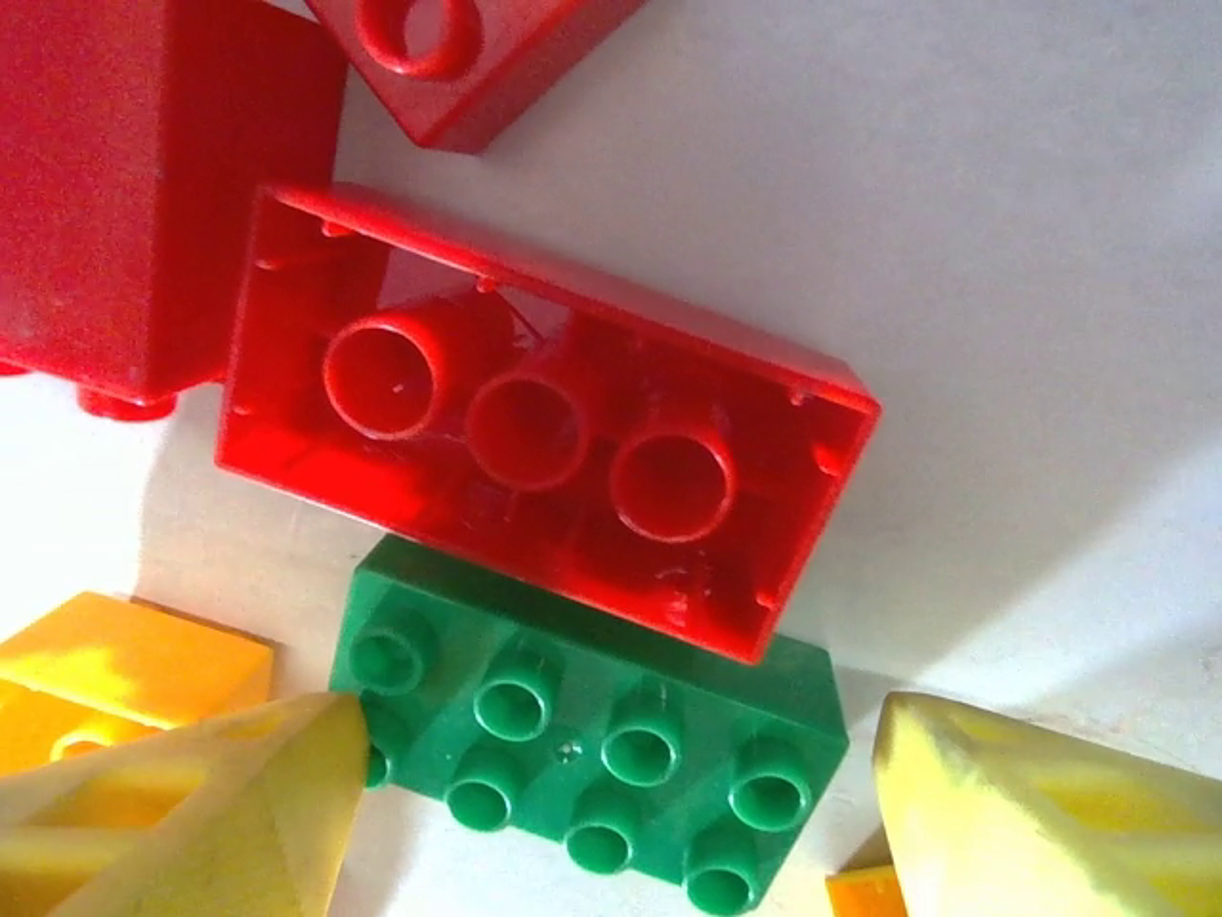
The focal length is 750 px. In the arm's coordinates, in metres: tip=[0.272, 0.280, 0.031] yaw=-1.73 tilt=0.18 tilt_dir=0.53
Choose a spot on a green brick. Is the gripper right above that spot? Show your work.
Green brick: pixel (558, 721)
Spot straight below the gripper: (618, 726)
Gap right in the image ~ -0.007 m
Gap up in the image ~ 0.001 m
Image right, in the arm's axes = (cos(yaw), sin(yaw)) = (cos(-1.73), sin(-1.73)) = (-0.159, -0.987)
Image up, in the arm's axes = (-sin(yaw), cos(yaw)) = (0.987, -0.159)
Move = gap right * image right + gap up * image up = -0.007 * (-0.159, -0.987) + 0.001 * (0.987, -0.159) = (0.002, 0.007) m
New position = tip + move = (0.272, 0.280) + (0.002, 0.007) = (0.274, 0.287) m
Distance to move = sqrt(0.002**2 + 0.007**2) = 0.007 m
Lined up (within 0.02 m)? 0.007 < 0.02, so yes
